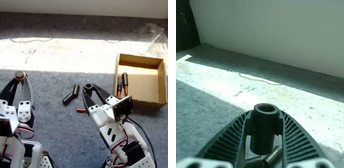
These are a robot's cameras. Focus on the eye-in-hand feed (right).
Prompt: Using depth, how far is the sleeve at (264, 127) from the surface at (196, 143)?
Response: 22.6 centimeters or so.

Prompt: I want to know how far the surface at (222, 96) is from the surface at (308, 149).
Response: That's roughly 34.7 centimeters.

Prompt: The surface at (196, 143) and the sleeve at (264, 127): which one is nearer to the camera?
Response: The sleeve at (264, 127) is the nearer one.

Prompt: Please report the distance between the lens and the surface at (222, 96).
Response: Depth: 40.8 centimeters.

Prompt: Estimate how far the surface at (226, 80) lies from the surface at (195, 116) in the physical scene.
Response: 15.3 centimeters or so.

